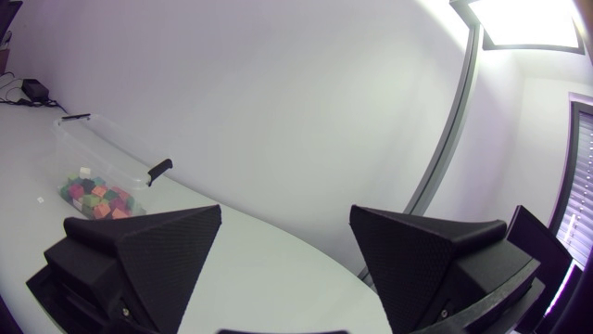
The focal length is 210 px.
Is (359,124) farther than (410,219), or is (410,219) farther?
(359,124)

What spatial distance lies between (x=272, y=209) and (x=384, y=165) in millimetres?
482

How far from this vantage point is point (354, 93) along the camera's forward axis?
0.72 m

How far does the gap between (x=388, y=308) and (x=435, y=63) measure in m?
1.06

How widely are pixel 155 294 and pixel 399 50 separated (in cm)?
95.4

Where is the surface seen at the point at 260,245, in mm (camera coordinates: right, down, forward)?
(-84, 274, 607)

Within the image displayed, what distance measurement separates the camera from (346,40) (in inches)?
26.33

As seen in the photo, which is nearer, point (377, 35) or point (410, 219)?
point (410, 219)

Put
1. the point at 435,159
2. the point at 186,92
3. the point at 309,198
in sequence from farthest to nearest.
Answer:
the point at 309,198
the point at 186,92
the point at 435,159

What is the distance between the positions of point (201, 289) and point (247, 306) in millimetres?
103

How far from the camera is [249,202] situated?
0.77 metres

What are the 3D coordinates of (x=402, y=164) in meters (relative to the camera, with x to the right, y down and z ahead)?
(0.495, 0.036, 0.818)

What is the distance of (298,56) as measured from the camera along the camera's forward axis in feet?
2.18

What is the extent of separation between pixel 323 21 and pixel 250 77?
338 mm

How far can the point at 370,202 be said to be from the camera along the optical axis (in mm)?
835

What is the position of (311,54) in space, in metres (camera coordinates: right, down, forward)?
(0.082, -0.354, 0.669)

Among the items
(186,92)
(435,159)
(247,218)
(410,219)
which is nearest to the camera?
(410,219)

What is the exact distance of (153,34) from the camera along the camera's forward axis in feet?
1.87

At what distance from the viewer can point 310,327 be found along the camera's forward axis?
35.3 centimetres

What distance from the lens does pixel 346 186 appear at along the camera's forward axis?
2.640ft

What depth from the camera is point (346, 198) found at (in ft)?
2.68

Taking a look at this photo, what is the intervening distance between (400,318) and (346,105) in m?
0.74
